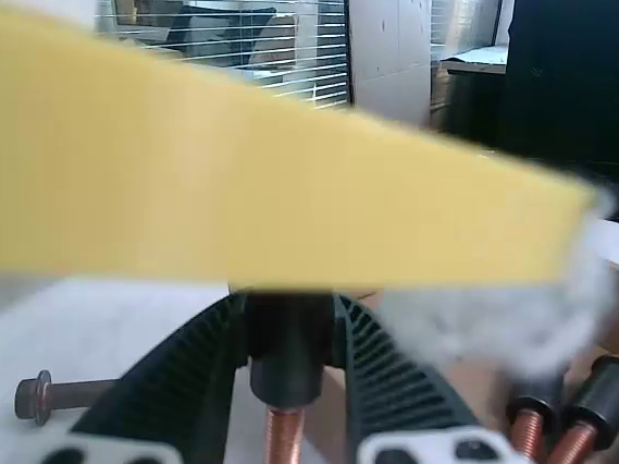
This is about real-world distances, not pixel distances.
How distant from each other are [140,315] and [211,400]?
18.0 cm

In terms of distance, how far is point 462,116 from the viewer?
1.578 metres

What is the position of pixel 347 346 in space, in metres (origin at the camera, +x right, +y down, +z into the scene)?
(0.008, 0.025, 0.108)

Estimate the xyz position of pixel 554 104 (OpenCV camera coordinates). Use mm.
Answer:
(331, -173, 665)

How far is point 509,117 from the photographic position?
0.717 meters

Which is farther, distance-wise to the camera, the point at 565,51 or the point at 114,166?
the point at 565,51

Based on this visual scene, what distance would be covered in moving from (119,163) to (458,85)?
158.6 centimetres

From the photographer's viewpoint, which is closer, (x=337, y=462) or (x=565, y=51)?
(x=337, y=462)

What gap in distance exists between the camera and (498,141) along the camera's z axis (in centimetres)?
73.9

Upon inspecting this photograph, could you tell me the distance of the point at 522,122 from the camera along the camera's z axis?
2.313ft

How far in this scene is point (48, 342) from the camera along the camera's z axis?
233 mm

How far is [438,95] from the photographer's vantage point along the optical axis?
57.50 inches

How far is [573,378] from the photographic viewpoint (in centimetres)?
22.1

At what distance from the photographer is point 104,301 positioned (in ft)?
0.871

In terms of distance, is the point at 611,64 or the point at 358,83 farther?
the point at 358,83

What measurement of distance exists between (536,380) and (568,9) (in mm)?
585

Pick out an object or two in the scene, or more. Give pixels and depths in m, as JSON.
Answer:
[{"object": "black sleeve", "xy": [292, 346], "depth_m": 0.116}, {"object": "bolt", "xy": [283, 447], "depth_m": 0.134}]
